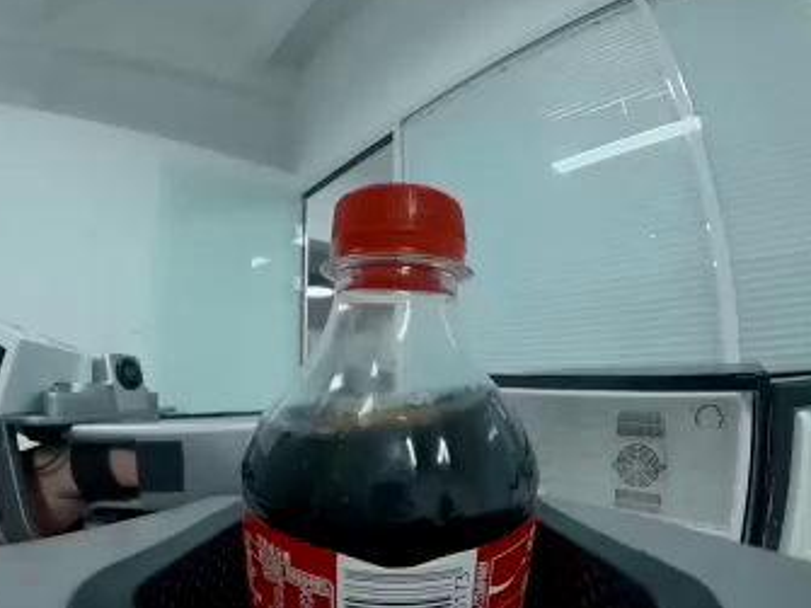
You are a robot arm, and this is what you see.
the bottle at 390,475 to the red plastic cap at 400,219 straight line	45 mm
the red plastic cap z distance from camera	67 mm
